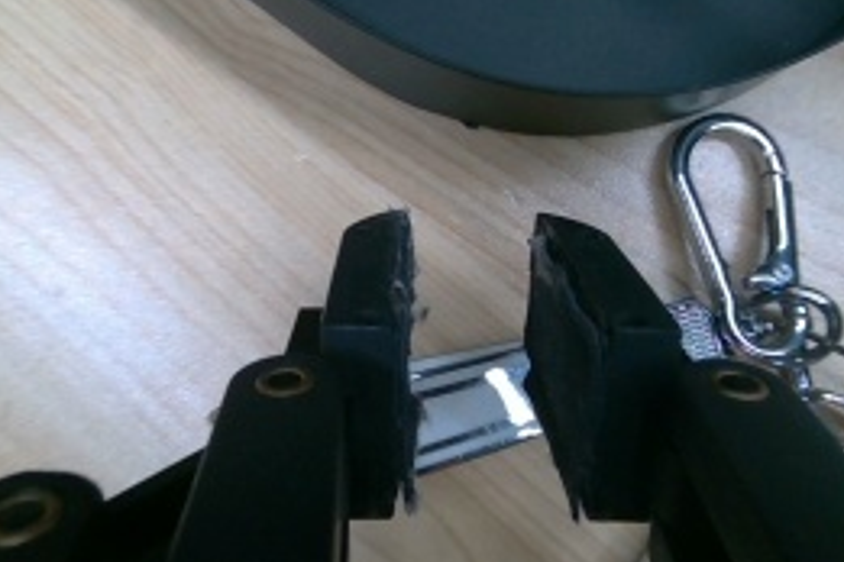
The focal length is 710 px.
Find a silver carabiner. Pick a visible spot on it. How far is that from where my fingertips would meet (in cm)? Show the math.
Where the fingertips would meet: pixel (468, 289), depth ≈ 11.2 cm
Silver carabiner: pixel (774, 337), depth ≈ 12.9 cm
Forward = object depth − fingertip depth = 12.9 − 11.2 = 1.7 cm
Right of the fingertips ≈ 5.8 cm
Down from the fingertips ≈ 1.0 cm
Straight-line distance = √(forward² + right² + down²) = √(1.7² + 5.8² + 1.0²) = 6.1 cm
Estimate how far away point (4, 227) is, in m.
0.133
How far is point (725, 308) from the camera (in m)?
0.129
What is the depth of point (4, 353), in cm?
13.3
